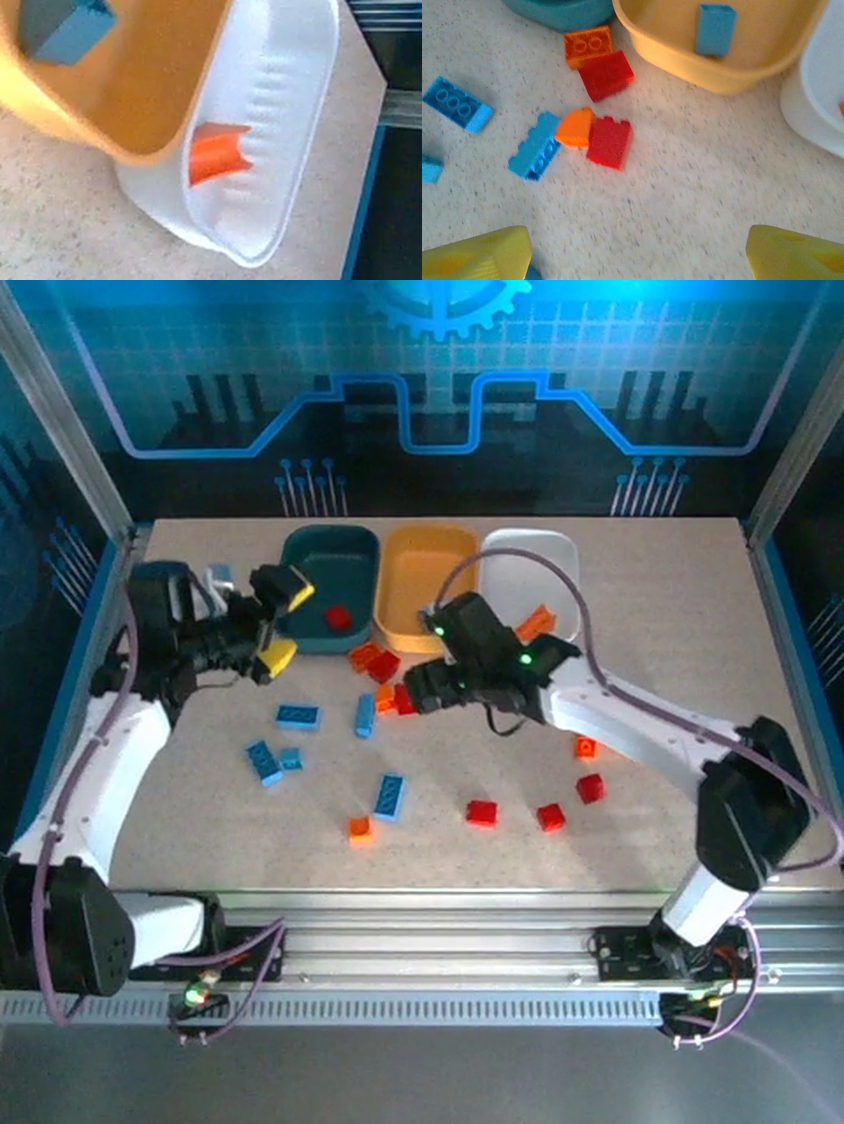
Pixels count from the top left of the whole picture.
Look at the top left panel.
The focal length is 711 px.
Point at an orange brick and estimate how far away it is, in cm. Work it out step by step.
Position in the image: (219, 153)
Endpoints: (215, 125), (221, 177)
Span in the image = √((221 − 215)² + (177 − 125)²) = 52 px
True span ≈ 3.8 cm
Depth = focal length × true span / span in the image = 711 × 3.8 / 52 = 52.0 cm
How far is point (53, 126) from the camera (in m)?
0.359
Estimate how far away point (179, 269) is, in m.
0.541
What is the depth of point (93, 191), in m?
0.439
